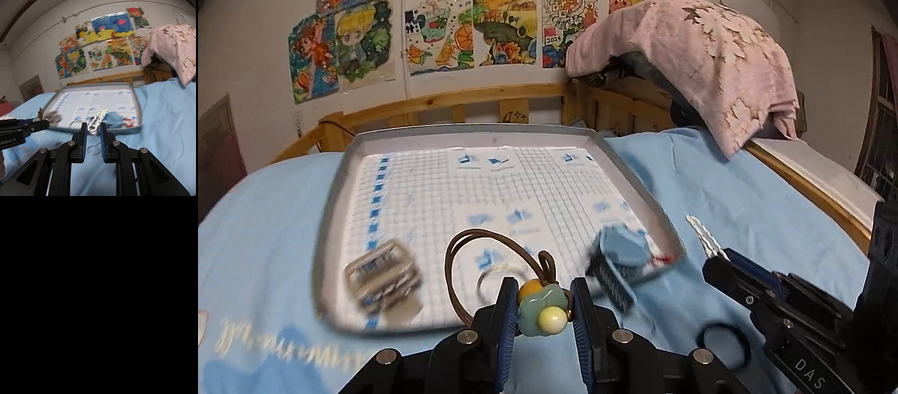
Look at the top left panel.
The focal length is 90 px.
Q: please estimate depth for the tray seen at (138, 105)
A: 10.6in
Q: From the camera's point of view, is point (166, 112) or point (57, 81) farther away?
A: point (57, 81)
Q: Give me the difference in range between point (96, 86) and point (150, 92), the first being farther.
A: 4.2in
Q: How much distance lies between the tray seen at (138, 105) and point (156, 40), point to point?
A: 19.1in
